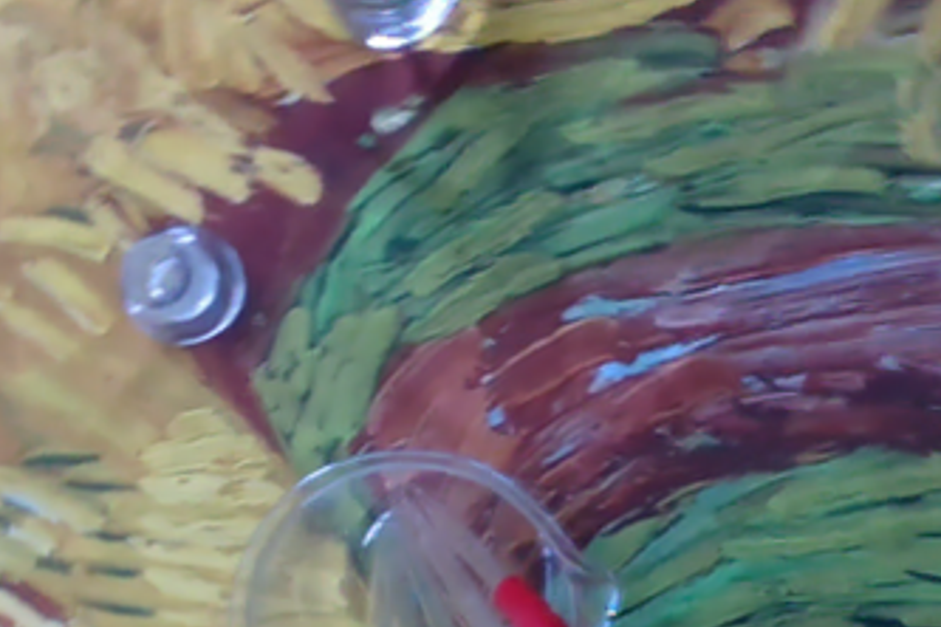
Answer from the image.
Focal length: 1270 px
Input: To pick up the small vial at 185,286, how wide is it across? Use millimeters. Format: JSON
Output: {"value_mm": 40}
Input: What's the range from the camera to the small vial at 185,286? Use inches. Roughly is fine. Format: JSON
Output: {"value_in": 16}
